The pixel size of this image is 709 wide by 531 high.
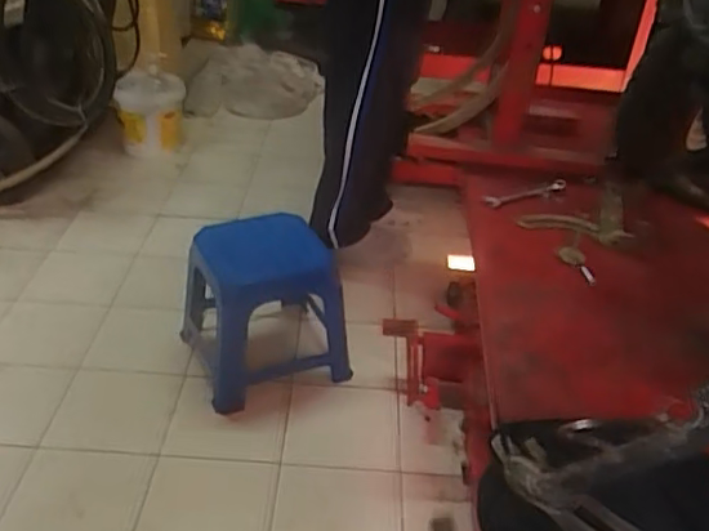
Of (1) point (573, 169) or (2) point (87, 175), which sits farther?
(2) point (87, 175)

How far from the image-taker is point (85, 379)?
1.309 m

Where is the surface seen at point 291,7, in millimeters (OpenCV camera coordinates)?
(-224, -926, 2606)

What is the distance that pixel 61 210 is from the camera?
5.750ft

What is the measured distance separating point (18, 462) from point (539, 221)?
0.874m

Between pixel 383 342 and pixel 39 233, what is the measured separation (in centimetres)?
85.4

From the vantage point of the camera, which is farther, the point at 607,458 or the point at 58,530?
the point at 58,530

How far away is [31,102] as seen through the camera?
1.550m

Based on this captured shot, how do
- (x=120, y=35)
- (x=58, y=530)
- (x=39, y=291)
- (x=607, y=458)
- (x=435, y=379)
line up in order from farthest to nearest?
(x=120, y=35) > (x=39, y=291) > (x=435, y=379) > (x=58, y=530) > (x=607, y=458)

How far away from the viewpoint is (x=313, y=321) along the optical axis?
1.504 metres

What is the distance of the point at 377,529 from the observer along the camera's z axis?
110.0cm

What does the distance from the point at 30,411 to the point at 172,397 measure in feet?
0.772

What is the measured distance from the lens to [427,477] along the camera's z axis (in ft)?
3.872

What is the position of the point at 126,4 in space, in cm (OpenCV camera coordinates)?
(-53.8, -61.8, 172.1)

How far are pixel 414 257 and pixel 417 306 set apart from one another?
145 millimetres

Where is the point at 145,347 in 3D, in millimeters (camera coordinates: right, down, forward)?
(-396, 155, 1375)

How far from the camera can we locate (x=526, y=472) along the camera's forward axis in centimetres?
44.4

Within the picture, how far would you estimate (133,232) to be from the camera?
170.9cm

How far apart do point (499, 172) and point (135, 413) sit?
730mm

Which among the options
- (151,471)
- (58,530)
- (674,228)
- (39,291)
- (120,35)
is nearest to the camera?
(674,228)

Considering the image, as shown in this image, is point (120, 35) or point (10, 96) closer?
point (10, 96)

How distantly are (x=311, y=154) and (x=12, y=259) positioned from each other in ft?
2.688

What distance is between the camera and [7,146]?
1617 millimetres
